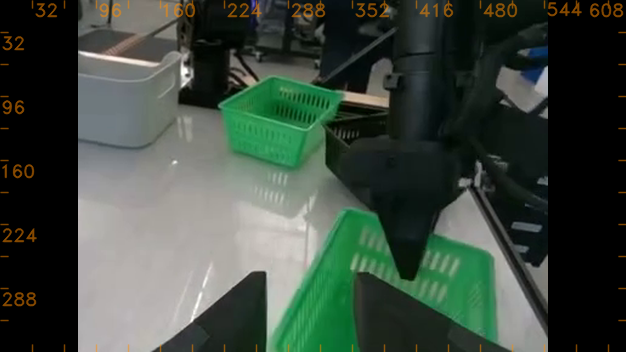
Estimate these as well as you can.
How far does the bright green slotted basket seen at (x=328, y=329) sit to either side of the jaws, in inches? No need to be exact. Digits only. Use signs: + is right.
1
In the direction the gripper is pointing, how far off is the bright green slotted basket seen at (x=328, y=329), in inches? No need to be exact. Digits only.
6
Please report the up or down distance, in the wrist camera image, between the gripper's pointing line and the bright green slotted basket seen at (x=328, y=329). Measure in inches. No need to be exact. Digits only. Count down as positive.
5
